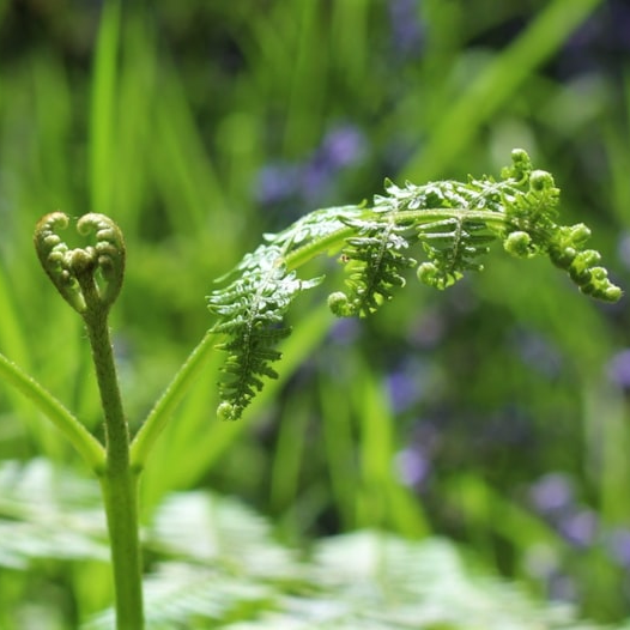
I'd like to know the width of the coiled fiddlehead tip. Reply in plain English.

2 cm

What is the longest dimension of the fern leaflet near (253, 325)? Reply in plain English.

It measures roughly 4 cm.

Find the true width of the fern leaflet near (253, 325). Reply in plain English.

About 2 cm, judging by the image.

